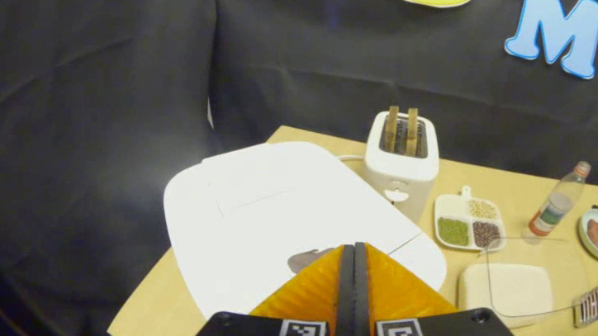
(1) I need to know which of the surface at (336, 34) and the white toaster at pixel (401, 165) is farther from the camera. Answer in JSON.
Solution: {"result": "surface at (336, 34)"}
(2) If you stretched a string from the white toaster at pixel (401, 165) straight to the surface at (491, 109), how long would it be? Give it in centimetres. Roughly is fine. Answer in JSON.
Solution: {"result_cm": 48}
(3) Next: the surface at (362, 70) or the surface at (263, 98), which is closer to the camera? Answer in JSON.
Solution: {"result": "surface at (362, 70)"}
